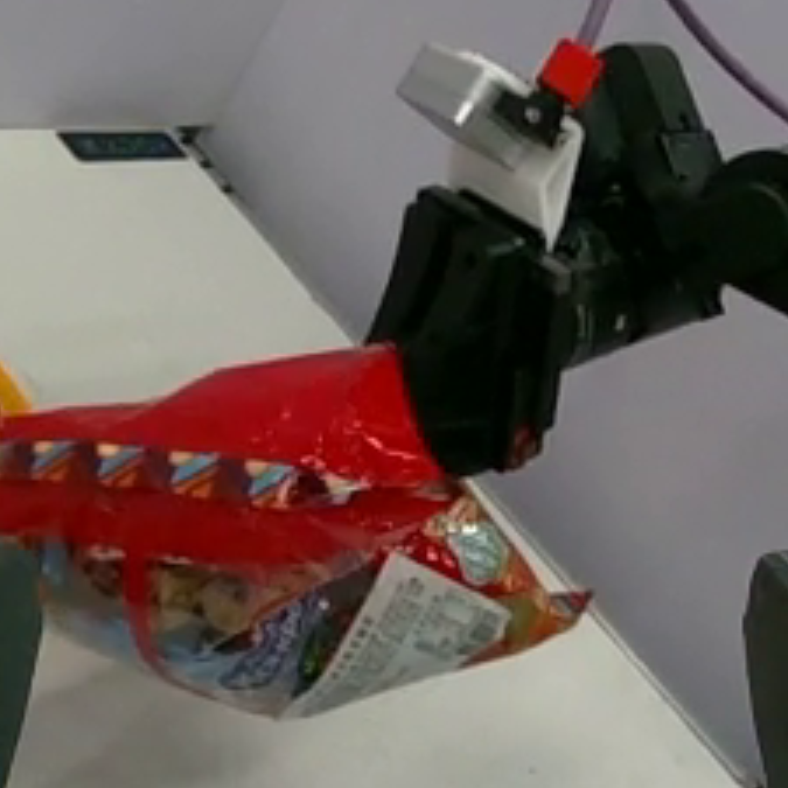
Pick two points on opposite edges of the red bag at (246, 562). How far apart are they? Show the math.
Actual size ≈ 12.2 cm
Edge pixels: (208, 376), (278, 716)
Apparent size = √((278 - 208)² + (716 - 376)²) = 347 px
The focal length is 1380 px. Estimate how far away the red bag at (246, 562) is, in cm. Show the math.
Distance = focal length × actual size / apparent size = 1380 × 12.2 / 347 = 48.5 cm
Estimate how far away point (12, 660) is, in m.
0.146
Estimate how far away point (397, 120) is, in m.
1.025
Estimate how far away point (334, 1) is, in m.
1.040
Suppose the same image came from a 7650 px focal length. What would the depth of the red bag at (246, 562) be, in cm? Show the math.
Distance = focal length × actual size / apparent size = 7650 × 12.2 / 347 = 269.0 cm
